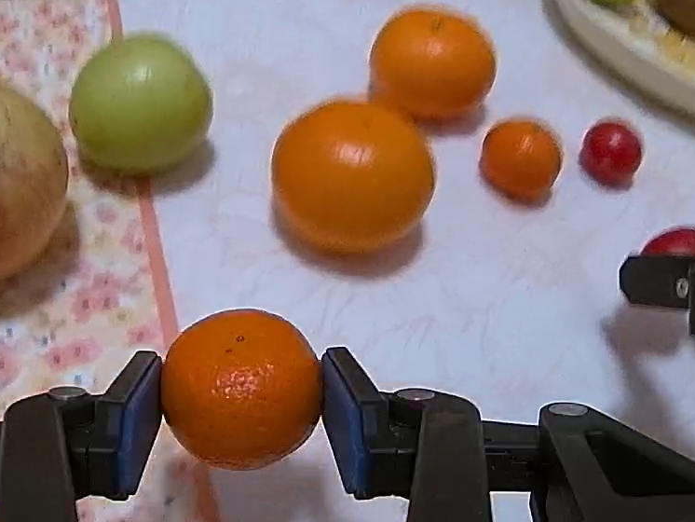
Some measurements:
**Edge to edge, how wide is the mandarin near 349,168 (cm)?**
5.8 centimeters

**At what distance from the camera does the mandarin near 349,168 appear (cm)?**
23.2 centimeters

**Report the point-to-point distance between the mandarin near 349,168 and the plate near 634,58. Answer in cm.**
22.1 centimeters

